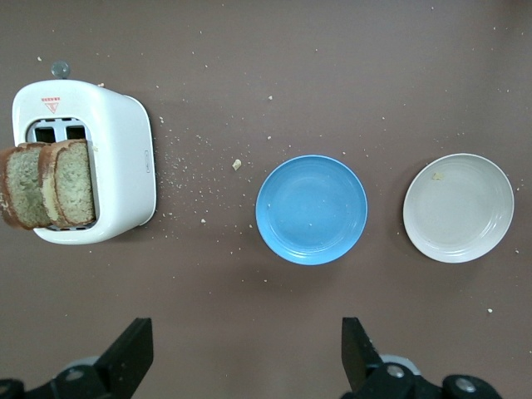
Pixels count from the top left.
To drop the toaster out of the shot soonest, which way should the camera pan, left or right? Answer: right
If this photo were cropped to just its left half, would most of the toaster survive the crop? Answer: yes
